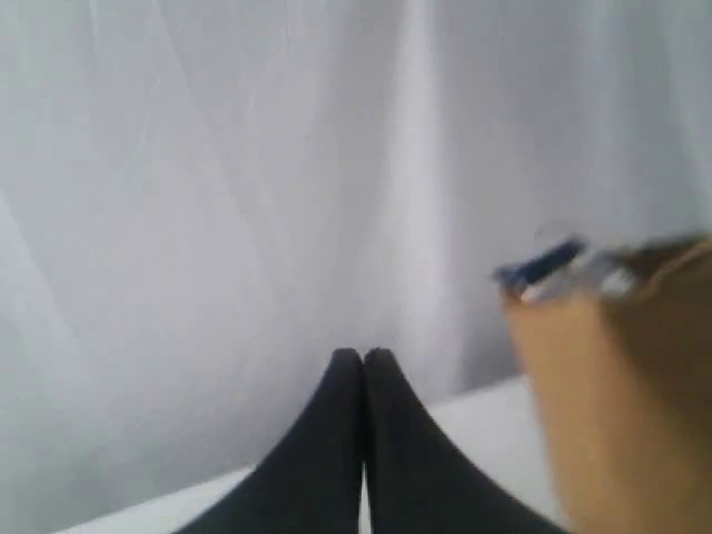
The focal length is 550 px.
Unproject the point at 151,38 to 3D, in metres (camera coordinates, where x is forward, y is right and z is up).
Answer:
(0.532, -0.195, 0.196)

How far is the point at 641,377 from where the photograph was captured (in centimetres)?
32.7

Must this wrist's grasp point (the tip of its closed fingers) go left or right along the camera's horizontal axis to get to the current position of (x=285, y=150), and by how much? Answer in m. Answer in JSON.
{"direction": "left", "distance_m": 0.075}

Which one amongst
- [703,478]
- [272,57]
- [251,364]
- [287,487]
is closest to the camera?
[287,487]

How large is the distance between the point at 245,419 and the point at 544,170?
18.04 inches

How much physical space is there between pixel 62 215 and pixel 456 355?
468 mm

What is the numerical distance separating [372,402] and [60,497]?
681 mm

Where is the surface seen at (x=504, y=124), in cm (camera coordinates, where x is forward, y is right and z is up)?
(62.8, 17.2, 13.5)

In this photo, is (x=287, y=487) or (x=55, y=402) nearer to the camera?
(x=287, y=487)

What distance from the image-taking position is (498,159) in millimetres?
635

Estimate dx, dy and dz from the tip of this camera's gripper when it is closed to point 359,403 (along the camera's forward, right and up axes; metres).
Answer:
(-0.028, -0.001, 0.005)

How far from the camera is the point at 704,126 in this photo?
2.243 ft

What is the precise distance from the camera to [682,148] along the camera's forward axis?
0.684 meters

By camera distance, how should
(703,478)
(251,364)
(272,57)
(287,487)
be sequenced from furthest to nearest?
(251,364)
(272,57)
(703,478)
(287,487)

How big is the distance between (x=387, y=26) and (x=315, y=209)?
207mm

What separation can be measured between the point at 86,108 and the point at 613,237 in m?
0.615

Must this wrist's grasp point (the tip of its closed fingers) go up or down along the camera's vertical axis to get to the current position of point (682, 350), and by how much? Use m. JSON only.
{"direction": "down", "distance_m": 0.031}

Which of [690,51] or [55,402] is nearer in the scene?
[55,402]

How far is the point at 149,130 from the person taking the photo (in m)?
0.548

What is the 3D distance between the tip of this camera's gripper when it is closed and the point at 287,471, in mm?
49

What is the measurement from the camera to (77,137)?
536mm

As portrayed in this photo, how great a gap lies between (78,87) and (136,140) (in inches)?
2.72

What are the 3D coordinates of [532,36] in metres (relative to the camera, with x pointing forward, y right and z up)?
(0.614, 0.198, 0.229)

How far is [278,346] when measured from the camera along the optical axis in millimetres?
630

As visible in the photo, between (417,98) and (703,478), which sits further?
(417,98)

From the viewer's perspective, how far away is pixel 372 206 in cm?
61.6

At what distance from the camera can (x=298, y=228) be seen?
60.3 cm
